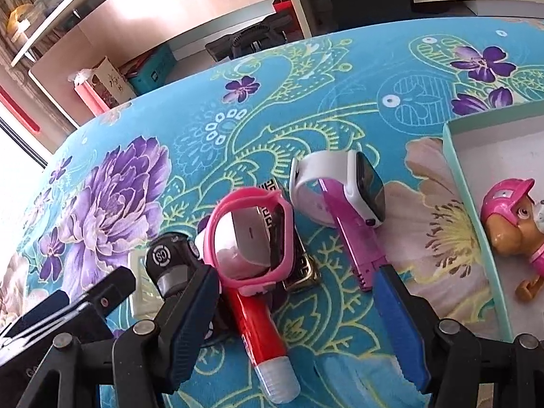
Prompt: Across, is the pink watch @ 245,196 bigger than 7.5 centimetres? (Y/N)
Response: N

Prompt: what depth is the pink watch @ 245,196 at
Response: The distance from the camera to the pink watch @ 245,196 is 0.164 metres.

